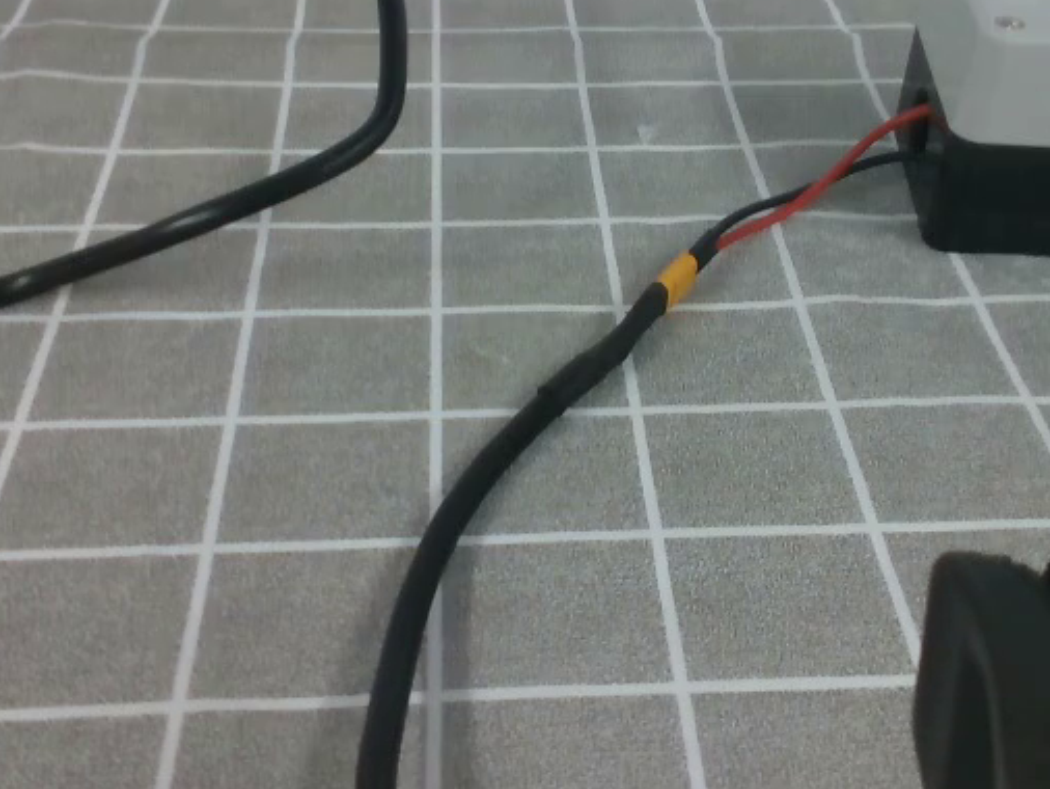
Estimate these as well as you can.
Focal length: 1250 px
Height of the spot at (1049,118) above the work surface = 0.04 meters
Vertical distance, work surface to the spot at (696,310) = 0.00 meters
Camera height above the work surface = 0.21 meters
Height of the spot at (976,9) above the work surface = 0.07 meters
